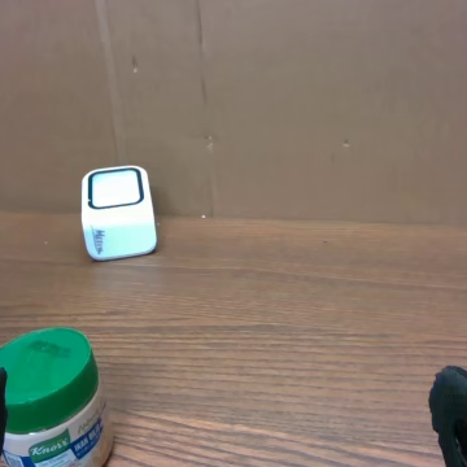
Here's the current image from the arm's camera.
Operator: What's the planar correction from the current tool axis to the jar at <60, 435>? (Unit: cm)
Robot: 10.0 cm to the left; 13.7 cm down
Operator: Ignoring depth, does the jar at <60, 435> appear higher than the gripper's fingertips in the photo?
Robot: no
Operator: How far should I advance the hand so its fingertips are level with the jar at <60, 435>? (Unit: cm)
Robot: 9.9 cm
